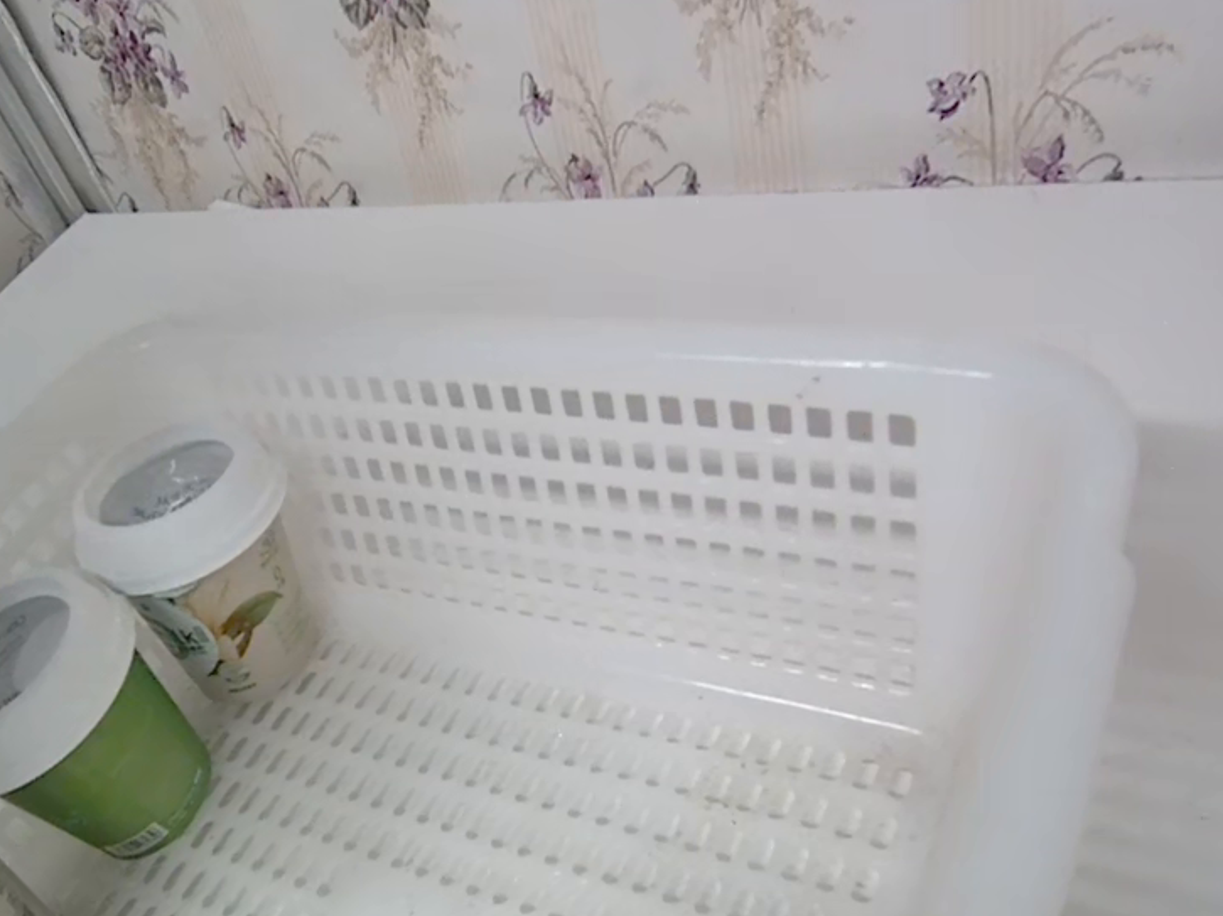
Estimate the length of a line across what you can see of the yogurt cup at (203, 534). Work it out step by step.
Physical size ≈ 9.4 cm
Edges: (121, 451), (314, 647)
Size in the image = √((314 - 121)² + (647 - 451)²) = 275 px
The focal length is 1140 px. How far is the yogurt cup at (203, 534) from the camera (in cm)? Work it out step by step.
Depth = focal length × physical size / size in the image = 1140 × 9.4 / 275 = 39.0 cm
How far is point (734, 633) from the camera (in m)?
0.347
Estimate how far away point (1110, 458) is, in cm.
23.4
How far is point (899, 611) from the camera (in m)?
0.314
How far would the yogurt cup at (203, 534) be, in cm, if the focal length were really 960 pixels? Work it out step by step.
Depth = focal length × physical size / size in the image = 960 × 9.4 / 275 = 32.8 cm
